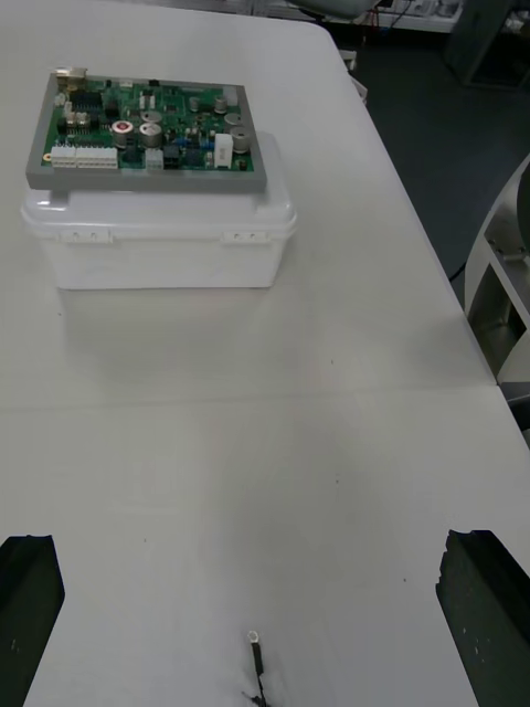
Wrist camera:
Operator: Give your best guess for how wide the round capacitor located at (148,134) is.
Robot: 1.8 cm
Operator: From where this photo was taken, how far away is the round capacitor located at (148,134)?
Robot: 36.3 cm
